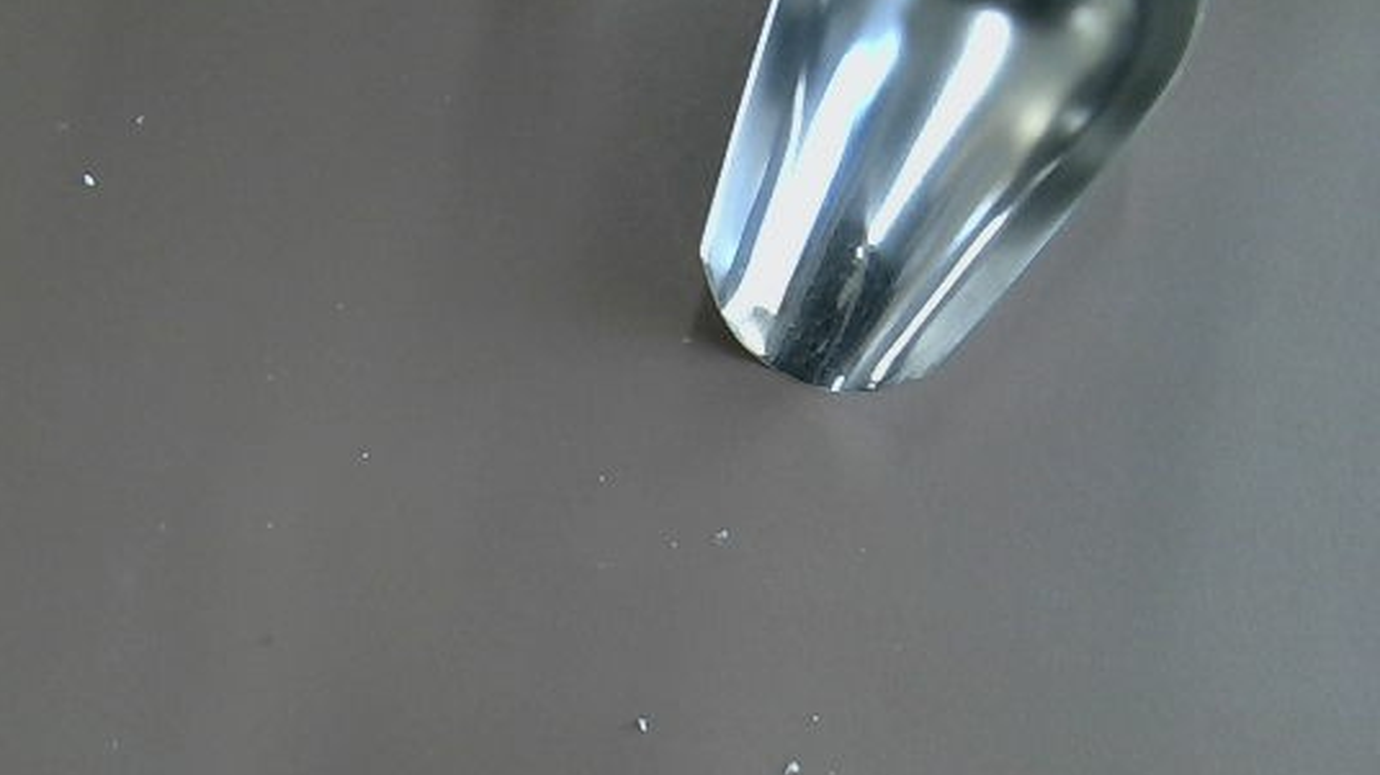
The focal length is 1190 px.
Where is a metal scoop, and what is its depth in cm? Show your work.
Pixel: (964, 45)
Edge pixels: (758, 56), (1097, 169)
Apparent span = √((1097 − 758)² + (169 − 56)²) = 357 px
Physical span ≈ 8.8 cm
Distance from the camera = focal length × physical span ÷ apparent span = 1190 × 8.8 ÷ 357 = 29.3 cm
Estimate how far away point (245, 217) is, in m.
0.34
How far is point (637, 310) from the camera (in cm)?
32.6
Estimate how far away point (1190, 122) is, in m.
0.31
